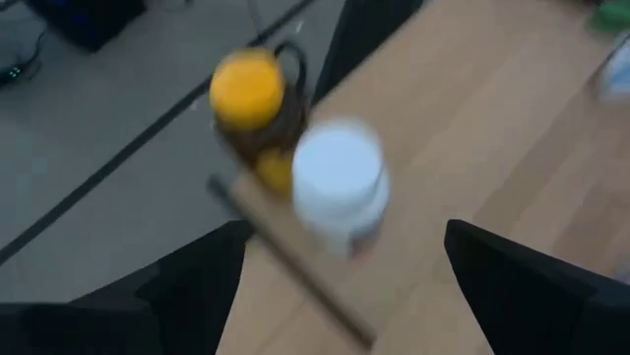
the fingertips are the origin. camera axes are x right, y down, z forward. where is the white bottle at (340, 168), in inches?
(0.1, -1.0, 2.8)
